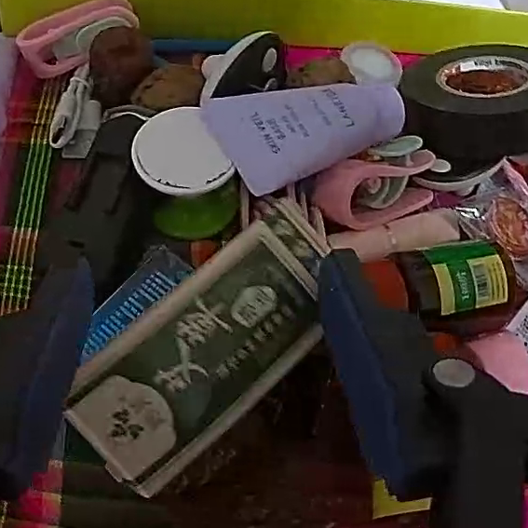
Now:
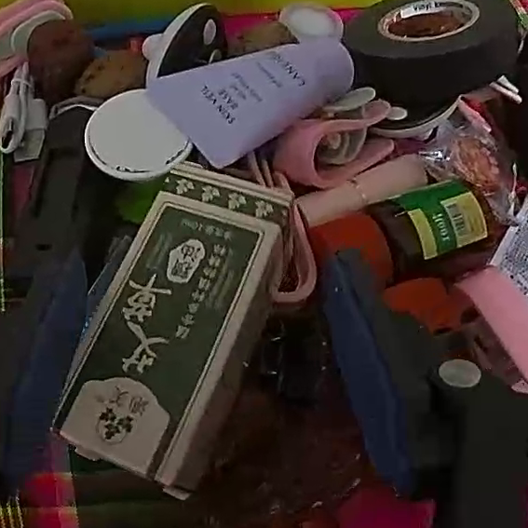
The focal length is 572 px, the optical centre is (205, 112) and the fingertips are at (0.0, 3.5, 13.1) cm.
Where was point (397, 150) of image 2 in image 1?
[435, 202]
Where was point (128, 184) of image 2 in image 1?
[167, 198]
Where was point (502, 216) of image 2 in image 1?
[526, 282]
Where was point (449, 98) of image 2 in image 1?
[494, 158]
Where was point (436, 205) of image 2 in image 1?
[462, 263]
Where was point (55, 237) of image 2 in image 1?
[89, 237]
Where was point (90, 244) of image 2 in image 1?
[123, 249]
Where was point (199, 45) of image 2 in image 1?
[257, 71]
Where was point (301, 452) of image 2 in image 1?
[286, 483]
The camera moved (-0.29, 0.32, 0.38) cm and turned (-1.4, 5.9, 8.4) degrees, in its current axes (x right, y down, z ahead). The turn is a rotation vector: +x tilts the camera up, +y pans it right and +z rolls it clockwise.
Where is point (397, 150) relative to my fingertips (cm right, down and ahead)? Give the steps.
Match in image 1: (435, 202)
Lens distortion: too large to triangulate
Depth ≈ 20.2 cm
Right of the camera ≈ 7.1 cm
Down from the camera ≈ 1.4 cm
Offset = (right, down, depth) - fingertips = (7.1, 1.4, 20.2) - (0.0, 3.5, 13.1) = (7.1, -2.1, 7.1) cm
Would closing now pinch that exact spot? no
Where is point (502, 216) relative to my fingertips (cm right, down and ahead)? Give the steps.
Match in image 1: (526, 282)
Lens distortion: too large to triangulate
Depth ≈ 17.5 cm
Right of the camera ≈ 10.2 cm
Down from the camera ≈ 3.6 cm
Offset = (right, down, depth) - fingertips = (10.2, 3.6, 17.5) - (0.0, 3.5, 13.1) = (10.2, 0.1, 4.4) cm
Would closing now pinch that exact spot? no
